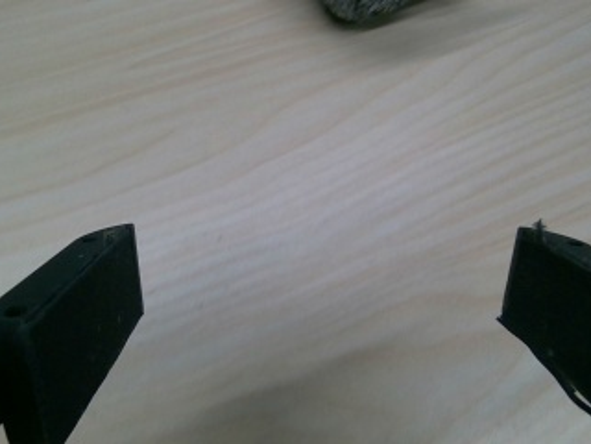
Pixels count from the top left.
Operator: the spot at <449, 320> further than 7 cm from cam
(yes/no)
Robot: yes
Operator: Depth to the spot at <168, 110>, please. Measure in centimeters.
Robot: 18.7 cm or so.
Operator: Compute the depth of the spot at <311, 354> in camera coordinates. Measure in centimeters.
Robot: Maybe 14.0 cm.
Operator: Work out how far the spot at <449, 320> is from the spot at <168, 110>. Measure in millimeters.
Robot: approx 151 mm
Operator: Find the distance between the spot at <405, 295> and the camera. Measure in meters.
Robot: I'd say 0.151 m.
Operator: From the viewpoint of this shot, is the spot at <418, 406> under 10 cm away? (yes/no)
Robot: no
